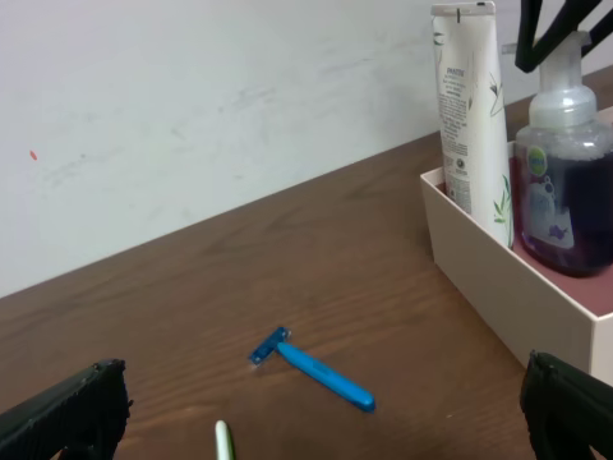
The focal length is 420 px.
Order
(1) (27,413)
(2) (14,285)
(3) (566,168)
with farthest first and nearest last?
(2) (14,285) → (3) (566,168) → (1) (27,413)

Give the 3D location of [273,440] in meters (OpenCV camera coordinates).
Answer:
(-0.022, 0.142, 0.279)

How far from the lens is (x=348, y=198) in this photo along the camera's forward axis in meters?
0.546

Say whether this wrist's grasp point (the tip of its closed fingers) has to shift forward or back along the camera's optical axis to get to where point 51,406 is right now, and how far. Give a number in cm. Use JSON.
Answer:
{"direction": "back", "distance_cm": 2.4}

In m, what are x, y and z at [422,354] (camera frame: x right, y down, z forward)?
(0.085, 0.092, 0.303)

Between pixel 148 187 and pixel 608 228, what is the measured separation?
0.528m

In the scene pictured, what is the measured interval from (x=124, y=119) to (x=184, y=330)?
29.6 centimetres

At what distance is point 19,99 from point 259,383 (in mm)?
452

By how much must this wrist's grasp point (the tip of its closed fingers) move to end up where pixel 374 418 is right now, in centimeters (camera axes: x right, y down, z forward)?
(4.4, 9.0, 17.5)

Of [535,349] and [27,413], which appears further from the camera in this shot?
[535,349]

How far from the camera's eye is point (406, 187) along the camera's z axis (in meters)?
0.526

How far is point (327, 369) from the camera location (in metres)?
0.301

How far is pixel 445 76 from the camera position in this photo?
0.990ft

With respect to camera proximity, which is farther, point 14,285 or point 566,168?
point 14,285

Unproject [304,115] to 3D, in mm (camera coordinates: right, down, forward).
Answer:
(-2, -162, 589)

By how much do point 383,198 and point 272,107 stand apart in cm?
20.1

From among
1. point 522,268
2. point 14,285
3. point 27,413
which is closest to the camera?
point 27,413

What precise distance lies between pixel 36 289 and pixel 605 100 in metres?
0.848

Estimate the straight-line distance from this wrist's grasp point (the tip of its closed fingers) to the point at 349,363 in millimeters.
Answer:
234

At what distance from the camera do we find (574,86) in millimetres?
273

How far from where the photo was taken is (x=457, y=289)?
13.72 inches

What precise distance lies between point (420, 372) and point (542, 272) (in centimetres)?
13.6

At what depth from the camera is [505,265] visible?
0.808 ft

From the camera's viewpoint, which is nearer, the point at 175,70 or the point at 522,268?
the point at 522,268

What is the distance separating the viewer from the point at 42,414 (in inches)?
2.72

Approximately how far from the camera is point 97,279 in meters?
0.560

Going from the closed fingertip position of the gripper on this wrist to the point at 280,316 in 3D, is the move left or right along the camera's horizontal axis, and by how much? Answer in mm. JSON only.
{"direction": "left", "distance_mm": 25}
